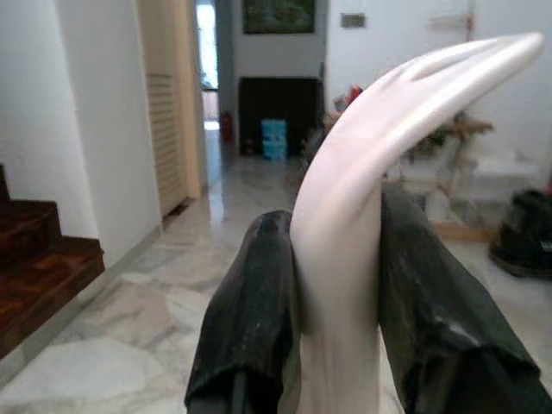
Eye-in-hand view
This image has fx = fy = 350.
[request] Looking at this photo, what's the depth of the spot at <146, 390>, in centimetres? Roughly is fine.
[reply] 100 centimetres.
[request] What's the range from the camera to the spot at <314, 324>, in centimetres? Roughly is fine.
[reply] 8 centimetres.
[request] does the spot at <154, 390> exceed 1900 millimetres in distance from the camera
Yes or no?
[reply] No.
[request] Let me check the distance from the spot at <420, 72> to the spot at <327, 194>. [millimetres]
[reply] 30 millimetres.
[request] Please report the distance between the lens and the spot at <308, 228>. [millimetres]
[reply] 69 millimetres.
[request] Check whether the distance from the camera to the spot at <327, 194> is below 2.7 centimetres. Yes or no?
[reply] No.
